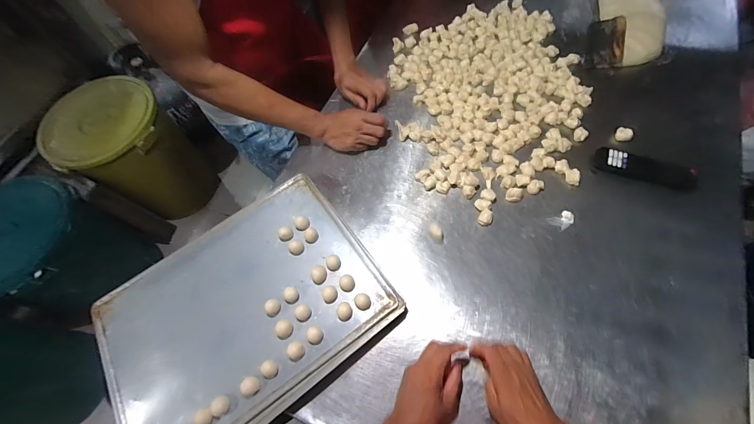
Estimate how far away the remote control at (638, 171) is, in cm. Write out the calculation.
Opposite edges: (593, 156), (696, 182)
Real span across the view ~ 20.7 cm
Span in the image = sqrt((696 - 593)**2 + (182 - 156)**2) = 106 px
Focal length ~ 320 px
Depth = focal length * real span / span in the image = 320 * 20.7 / 106 = 62.5 cm
